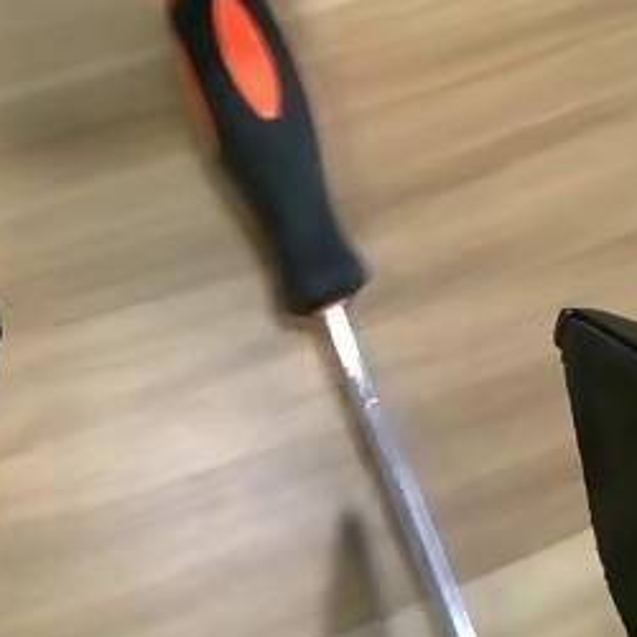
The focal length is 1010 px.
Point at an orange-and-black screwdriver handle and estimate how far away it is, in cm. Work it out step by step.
Position in the image: (248, 80)
Endpoints: (218, 146), (308, 112)
Span in the image = √((308 − 218)² + (146 − 112)²) = 96 px
True span ≈ 2.1 cm
Depth = focal length × true span / span in the image = 1010 × 2.1 / 96 = 22.1 cm
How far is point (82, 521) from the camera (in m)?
0.199
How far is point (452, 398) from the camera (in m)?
0.214
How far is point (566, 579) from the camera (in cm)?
20.2
